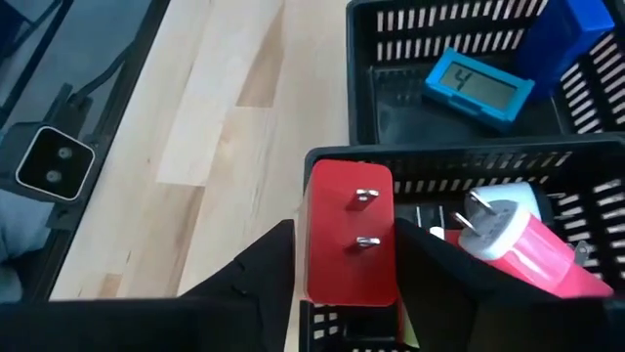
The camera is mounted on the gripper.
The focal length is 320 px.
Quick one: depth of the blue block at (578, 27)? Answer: 163 mm
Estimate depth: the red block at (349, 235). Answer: 100 mm
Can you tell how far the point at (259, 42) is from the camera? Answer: 275 mm
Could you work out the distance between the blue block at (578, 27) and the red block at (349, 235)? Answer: 170 mm
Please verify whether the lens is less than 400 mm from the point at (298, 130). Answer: yes
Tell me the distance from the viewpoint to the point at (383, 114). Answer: 227 mm
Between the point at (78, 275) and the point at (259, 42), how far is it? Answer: 225 mm
